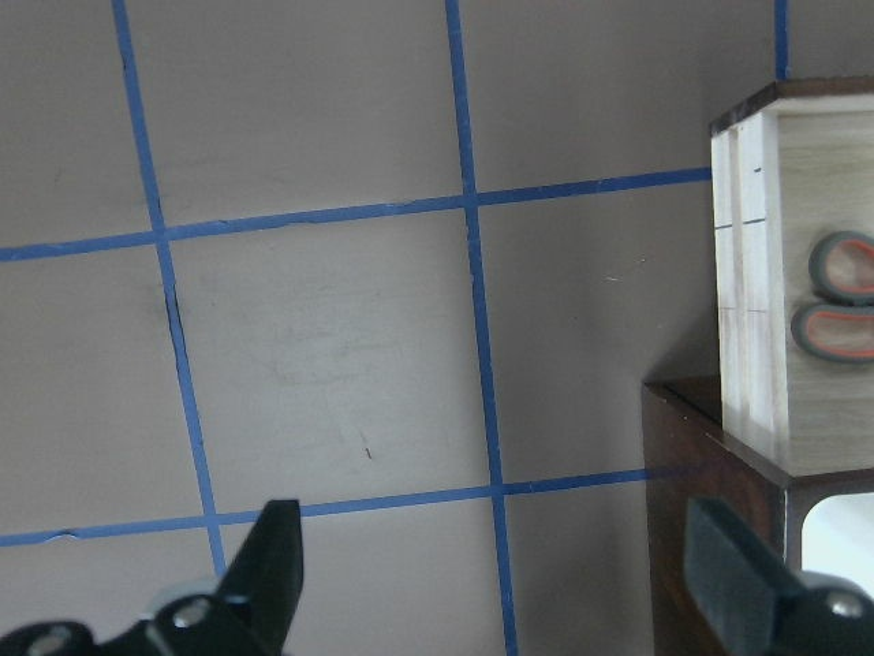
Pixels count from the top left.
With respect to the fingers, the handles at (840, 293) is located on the right.
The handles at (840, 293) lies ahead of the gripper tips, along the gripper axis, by 0.22m.
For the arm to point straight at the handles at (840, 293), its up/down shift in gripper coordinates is 0.06m up.
